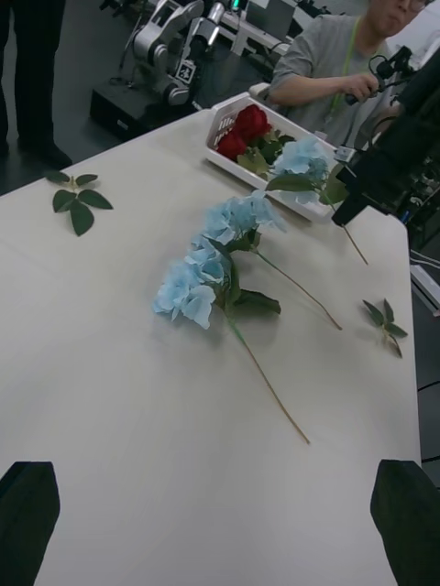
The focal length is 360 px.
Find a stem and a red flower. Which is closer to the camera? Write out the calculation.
Stem: at (234, 328), depth ≈ 52.9 cm
Red flower: at (251, 123), depth ≈ 87.0 cm
Depths: 52.9 < 87.0
Closer: stem
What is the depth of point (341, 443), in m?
0.472
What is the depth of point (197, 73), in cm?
214.2
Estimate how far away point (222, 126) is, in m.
0.882
